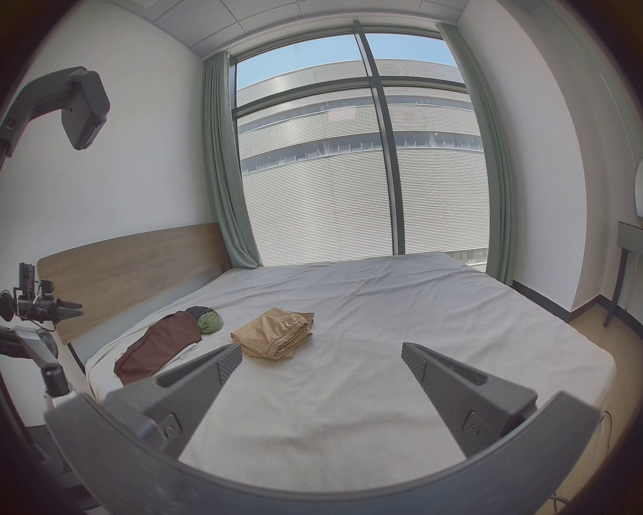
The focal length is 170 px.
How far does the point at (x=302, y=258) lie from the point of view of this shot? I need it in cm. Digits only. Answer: 162.1
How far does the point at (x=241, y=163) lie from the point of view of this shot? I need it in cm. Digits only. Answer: 147.6
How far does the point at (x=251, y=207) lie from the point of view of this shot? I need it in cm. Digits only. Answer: 155.4
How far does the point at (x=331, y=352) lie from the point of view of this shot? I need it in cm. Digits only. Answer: 47.0
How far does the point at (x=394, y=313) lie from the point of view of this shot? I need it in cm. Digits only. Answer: 61.2
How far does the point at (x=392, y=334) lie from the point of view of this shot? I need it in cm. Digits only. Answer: 50.0
